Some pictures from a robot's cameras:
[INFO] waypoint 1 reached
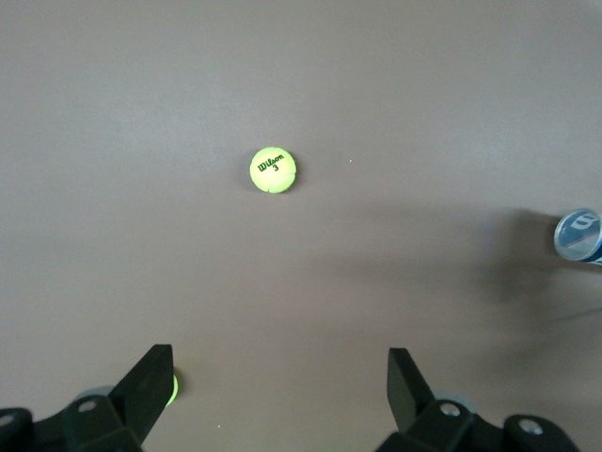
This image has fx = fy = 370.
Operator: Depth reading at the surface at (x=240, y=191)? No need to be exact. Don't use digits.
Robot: Fifty-nine centimetres
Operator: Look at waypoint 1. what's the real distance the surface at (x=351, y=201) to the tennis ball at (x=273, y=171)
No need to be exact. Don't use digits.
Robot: Fourteen centimetres
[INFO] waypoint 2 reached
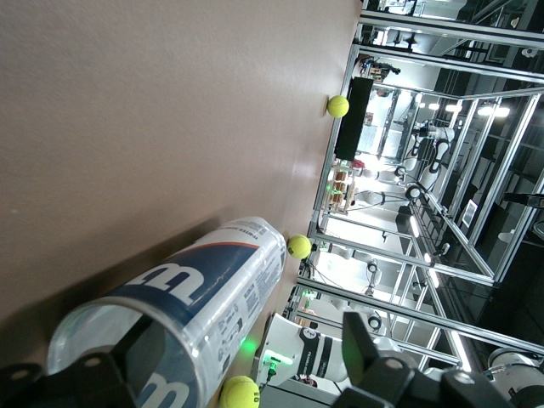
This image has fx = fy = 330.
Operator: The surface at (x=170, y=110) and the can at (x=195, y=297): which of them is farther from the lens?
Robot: The surface at (x=170, y=110)
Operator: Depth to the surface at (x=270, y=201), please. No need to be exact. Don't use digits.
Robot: Fifty-five centimetres
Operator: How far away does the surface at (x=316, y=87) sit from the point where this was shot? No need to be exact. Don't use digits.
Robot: Seventy-four centimetres
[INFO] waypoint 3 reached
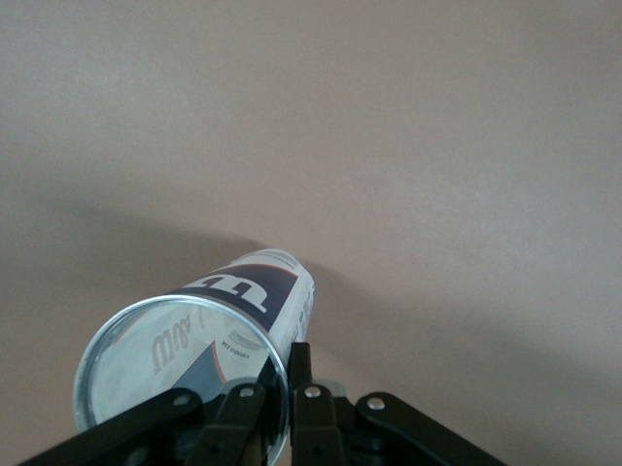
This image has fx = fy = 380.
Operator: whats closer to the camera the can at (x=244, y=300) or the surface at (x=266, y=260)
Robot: The can at (x=244, y=300)
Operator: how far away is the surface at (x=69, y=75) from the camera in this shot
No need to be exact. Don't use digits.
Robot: Thirty-five centimetres
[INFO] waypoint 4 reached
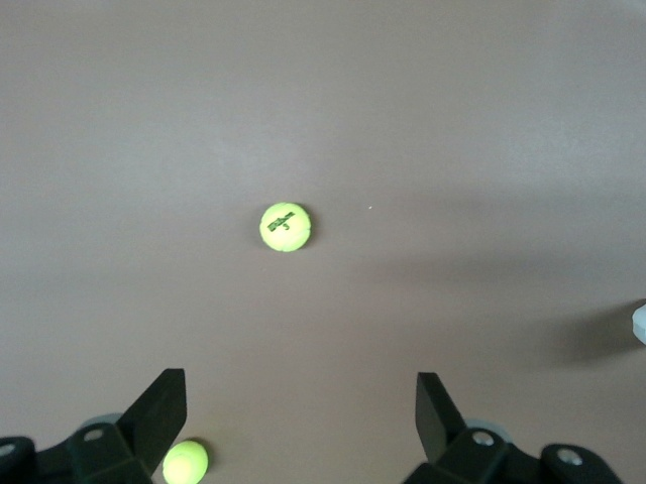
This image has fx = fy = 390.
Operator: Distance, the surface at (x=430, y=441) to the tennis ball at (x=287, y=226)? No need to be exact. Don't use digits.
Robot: Forty-one centimetres
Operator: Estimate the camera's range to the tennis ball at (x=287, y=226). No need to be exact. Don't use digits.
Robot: Fifty-two centimetres
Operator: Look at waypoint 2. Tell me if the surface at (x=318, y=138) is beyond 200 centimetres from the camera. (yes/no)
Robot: No
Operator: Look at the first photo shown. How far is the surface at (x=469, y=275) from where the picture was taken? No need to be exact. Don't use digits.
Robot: Sixty-one centimetres
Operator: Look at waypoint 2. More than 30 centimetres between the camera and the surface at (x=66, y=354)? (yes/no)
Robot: No
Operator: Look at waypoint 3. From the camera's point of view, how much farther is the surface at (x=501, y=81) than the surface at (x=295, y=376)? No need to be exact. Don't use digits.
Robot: Twenty-three centimetres
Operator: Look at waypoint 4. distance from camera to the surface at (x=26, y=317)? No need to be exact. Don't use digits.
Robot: Sixty-three centimetres
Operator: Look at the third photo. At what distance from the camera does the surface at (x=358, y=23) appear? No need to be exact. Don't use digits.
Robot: Thirty-six centimetres
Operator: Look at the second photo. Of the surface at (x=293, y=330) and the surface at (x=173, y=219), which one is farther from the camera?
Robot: The surface at (x=293, y=330)
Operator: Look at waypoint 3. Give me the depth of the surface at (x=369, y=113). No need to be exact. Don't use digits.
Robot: Thirty-six centimetres
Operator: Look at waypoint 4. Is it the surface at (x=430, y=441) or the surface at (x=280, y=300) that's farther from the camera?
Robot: The surface at (x=280, y=300)
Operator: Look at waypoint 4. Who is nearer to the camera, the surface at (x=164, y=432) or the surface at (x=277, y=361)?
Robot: The surface at (x=164, y=432)
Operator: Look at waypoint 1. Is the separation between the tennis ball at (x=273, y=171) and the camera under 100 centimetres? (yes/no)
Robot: Yes
